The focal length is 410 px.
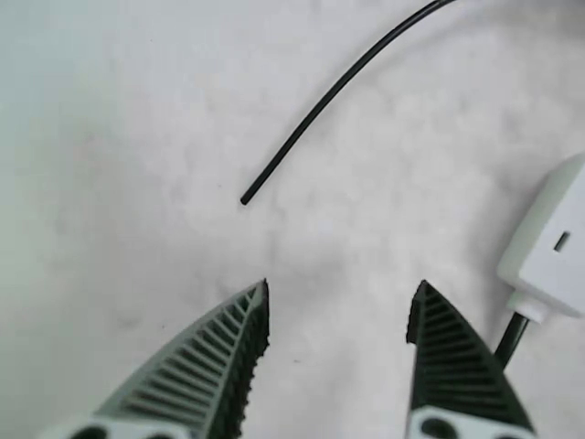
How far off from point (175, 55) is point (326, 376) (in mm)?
132

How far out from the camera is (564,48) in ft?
0.455

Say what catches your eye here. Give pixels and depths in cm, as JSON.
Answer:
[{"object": "white socket block", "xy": [548, 248], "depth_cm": 12.1}]

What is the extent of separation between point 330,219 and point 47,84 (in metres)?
0.128

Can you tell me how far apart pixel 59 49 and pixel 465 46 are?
157 millimetres

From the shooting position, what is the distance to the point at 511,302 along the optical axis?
13.2 centimetres

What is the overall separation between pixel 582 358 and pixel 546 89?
0.294 ft

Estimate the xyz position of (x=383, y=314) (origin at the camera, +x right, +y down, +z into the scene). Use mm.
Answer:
(35, 35, 145)

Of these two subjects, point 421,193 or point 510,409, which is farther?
point 421,193

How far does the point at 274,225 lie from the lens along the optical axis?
0.499ft

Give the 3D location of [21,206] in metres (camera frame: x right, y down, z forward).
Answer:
(-0.106, -0.003, 0.170)

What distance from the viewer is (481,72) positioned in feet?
0.468

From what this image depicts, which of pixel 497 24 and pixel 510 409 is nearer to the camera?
pixel 510 409

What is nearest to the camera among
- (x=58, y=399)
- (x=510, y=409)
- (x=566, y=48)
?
(x=510, y=409)

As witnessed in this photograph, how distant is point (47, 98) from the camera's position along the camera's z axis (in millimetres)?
170

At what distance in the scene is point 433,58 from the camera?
14.5 centimetres

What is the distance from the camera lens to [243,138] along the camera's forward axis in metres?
0.156

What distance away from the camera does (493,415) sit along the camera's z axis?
0.086 metres
